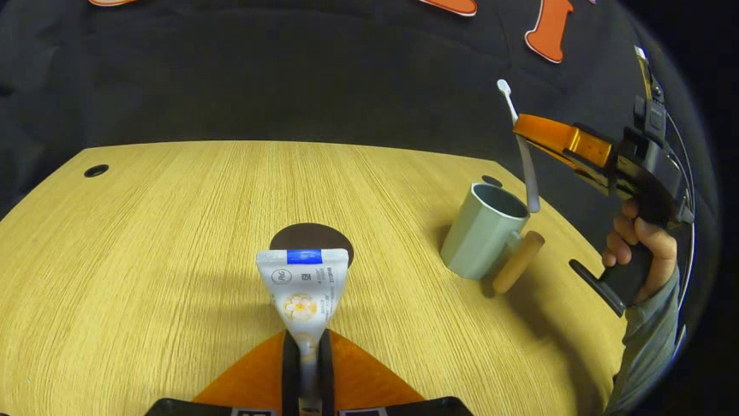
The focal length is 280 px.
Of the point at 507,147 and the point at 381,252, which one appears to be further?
the point at 507,147

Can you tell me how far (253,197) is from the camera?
36.5 cm

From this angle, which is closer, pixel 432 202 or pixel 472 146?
pixel 432 202

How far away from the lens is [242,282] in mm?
233

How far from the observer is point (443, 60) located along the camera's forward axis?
21.01 inches

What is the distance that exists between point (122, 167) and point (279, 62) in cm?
39.3

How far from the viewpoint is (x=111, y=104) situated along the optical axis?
36.1cm

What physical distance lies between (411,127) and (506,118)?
29.8cm

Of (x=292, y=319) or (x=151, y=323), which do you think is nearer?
(x=292, y=319)

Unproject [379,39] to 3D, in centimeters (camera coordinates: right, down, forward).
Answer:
(4.5, -39.1, 46.9)

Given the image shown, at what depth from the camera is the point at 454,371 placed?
7.79 inches

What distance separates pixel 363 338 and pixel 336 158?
41.5 cm

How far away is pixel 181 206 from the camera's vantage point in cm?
30.7

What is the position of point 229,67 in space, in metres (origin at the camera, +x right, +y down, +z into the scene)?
(-0.255, -0.325, 0.424)

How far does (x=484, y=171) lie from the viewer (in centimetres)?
68.9

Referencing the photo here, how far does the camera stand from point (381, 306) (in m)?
0.25

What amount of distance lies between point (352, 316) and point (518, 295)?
0.23 m
